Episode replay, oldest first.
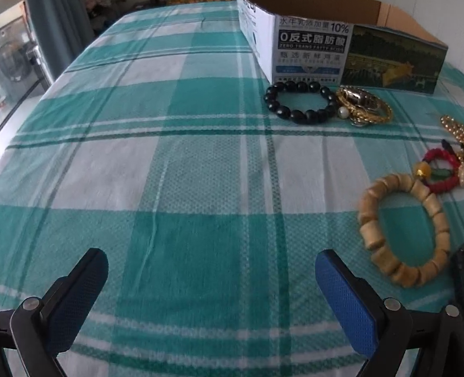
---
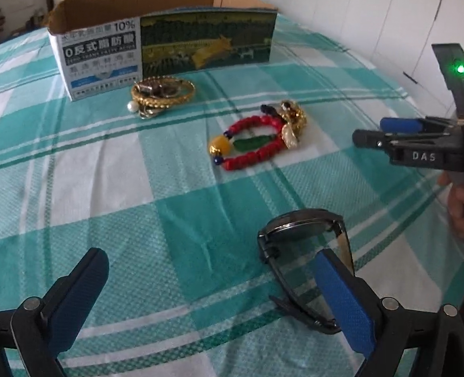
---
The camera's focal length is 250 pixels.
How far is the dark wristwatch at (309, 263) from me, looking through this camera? 148 millimetres.
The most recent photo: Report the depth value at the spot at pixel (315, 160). 209 millimetres.
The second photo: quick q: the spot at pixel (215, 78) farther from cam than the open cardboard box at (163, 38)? Yes.
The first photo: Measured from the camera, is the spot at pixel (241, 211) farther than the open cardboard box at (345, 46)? No.
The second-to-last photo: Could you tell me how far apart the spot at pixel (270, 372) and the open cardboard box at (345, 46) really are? 284 millimetres.
